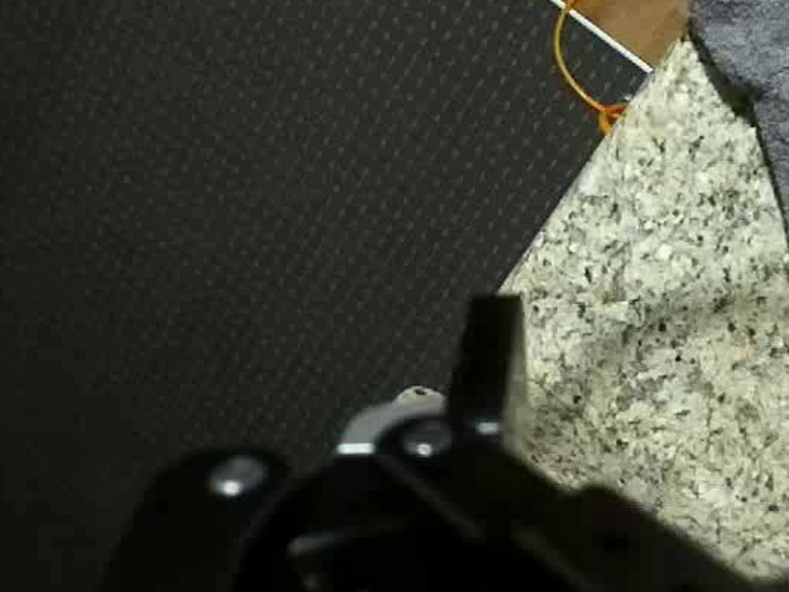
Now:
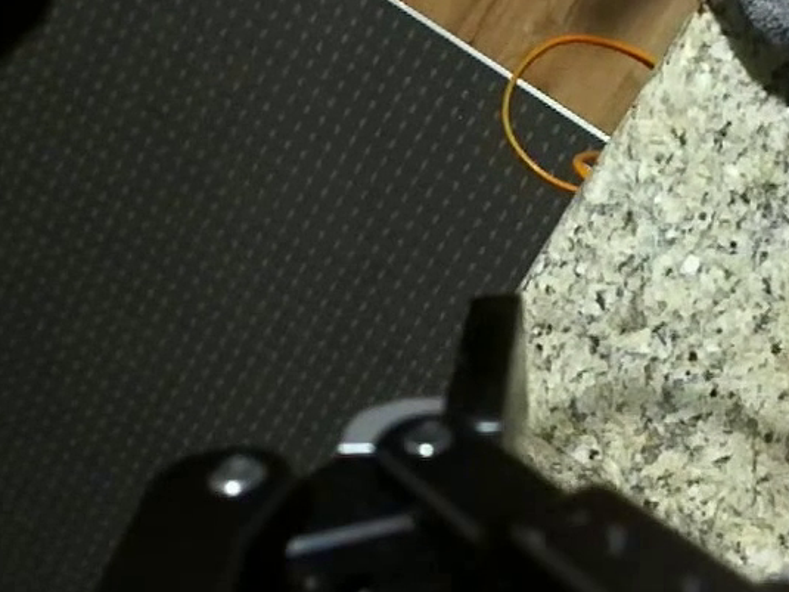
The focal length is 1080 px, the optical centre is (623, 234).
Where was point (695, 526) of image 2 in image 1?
[657, 464]
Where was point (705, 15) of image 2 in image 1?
[686, 44]
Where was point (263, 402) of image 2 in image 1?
[326, 291]
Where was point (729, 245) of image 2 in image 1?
[697, 239]
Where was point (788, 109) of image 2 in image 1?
[751, 130]
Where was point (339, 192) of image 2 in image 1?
[401, 104]
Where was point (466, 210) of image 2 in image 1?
[517, 129]
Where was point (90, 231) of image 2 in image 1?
[175, 125]
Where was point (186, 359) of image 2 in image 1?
[259, 247]
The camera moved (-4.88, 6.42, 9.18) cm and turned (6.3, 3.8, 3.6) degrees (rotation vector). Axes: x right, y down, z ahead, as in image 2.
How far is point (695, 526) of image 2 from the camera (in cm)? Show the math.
In image 1: (657, 464)
Lens distortion: small
Corrected for the turn = (657, 464) rotated by (-6.3, -3.8, -3.6) degrees = (604, 591)
Disparity in x = 604 - 695 = -91 px
Pixels from centre = 604 - 623 = -19 px
Depth = (focal length × move right - pixels from centre × move ahead) / disparity = (1080 × (-4.88) - (-19) × 9.18) / (-91) = (-5270.4 - (-174.42)) / (-91) = -5095.98 / (-91) = 56.0 cm
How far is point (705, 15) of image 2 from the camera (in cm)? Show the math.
In image 1: (686, 44)
Lens distortion: small
Corrected for the turn = (686, 44) rotated by (-6.3, -3.8, -3.6) degrees = (606, 163)
Disparity in y = 163 - 15 = 148 px
Pixels from centre = 163 - 234 = -71 px
Depth = (focal length × move down - pixels from centre × move ahead) / disparity = (1080 × 6.42 - (-71) × 9.18) / 148 = (6933.6 - (-651.78)) / 148 = 7585.38 / 148 = 51.3 cm
